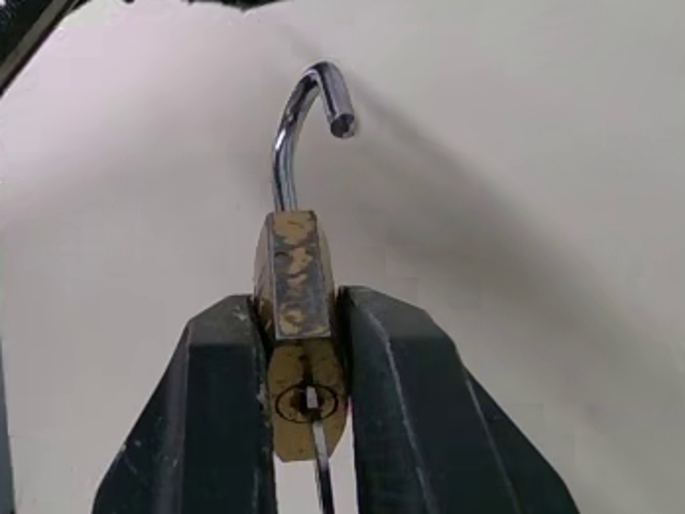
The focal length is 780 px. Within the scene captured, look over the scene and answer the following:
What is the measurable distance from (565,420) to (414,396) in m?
0.133

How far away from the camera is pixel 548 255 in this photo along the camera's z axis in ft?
0.750

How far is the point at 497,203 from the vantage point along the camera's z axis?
248 mm

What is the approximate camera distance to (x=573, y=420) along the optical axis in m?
0.194

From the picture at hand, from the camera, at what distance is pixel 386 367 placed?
77mm

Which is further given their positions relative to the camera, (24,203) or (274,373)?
(24,203)

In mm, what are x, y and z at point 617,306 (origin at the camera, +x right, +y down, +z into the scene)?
(69, 12, 211)

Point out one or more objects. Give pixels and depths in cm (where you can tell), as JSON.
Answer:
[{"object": "brass padlock", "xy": [292, 264], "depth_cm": 10.2}, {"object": "key", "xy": [325, 489]}]

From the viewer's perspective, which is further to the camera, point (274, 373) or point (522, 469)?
point (274, 373)

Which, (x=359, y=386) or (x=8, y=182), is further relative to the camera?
(x=8, y=182)

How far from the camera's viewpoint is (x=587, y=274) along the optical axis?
0.220 meters

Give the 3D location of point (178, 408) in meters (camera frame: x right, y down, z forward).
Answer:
(-0.015, 0.014, 0.071)

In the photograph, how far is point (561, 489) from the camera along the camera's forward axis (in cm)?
6.9

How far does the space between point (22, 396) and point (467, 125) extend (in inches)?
7.36

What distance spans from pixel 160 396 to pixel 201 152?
26.3 cm

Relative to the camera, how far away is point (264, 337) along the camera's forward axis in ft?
0.313

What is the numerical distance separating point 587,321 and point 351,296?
0.130 meters

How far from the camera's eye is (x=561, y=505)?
2.68 inches
